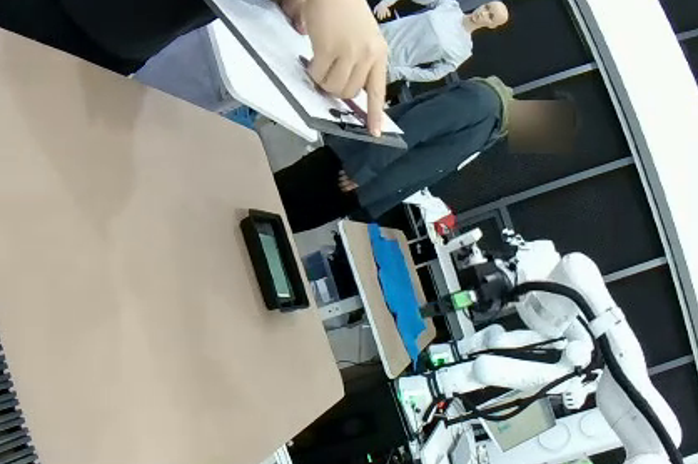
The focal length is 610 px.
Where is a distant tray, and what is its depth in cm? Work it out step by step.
Position in the image: (259, 259)
Edges: (258, 211), (289, 310)
Size in pixels = √((289 − 258)² + (310 − 211)²) = 104 px
True size ≈ 18.9 cm
Distance from the camera = focal length × true size ÷ size in pixels = 610 × 18.9 ÷ 104 = 110.9 cm
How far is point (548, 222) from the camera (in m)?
4.818
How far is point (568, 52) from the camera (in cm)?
454.7
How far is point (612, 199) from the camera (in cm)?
467.9
